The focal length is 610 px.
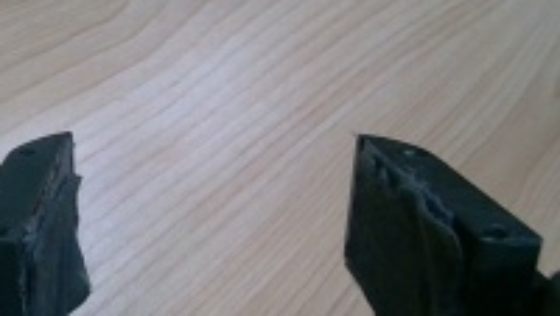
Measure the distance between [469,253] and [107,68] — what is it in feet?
0.463

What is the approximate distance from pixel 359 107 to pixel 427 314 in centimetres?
15.0

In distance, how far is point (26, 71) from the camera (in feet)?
0.577

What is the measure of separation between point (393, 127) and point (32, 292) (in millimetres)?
178

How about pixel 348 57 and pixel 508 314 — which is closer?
pixel 508 314

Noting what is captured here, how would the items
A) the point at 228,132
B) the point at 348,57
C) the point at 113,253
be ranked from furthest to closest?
the point at 348,57
the point at 228,132
the point at 113,253

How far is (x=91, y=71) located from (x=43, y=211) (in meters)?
0.118

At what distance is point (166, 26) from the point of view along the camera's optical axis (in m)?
0.210

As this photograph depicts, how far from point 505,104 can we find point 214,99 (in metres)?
0.128

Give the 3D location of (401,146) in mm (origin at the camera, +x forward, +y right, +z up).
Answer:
(103, 19, 2)

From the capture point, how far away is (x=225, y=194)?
0.186 m

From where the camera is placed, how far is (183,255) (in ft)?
0.555

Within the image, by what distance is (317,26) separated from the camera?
243 millimetres

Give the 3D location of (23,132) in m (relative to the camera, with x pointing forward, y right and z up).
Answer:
(0.165, -0.073, 0.007)

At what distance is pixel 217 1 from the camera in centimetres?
22.7

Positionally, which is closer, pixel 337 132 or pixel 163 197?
pixel 163 197

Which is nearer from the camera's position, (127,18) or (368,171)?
(368,171)

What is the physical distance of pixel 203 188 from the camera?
0.601 ft

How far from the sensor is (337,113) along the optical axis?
0.224 m

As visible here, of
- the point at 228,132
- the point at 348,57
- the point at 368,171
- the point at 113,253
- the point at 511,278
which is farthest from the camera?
the point at 348,57

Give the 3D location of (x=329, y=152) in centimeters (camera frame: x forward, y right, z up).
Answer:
(21.3, 1.5, 0.2)

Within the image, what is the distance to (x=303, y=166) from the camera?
205 millimetres
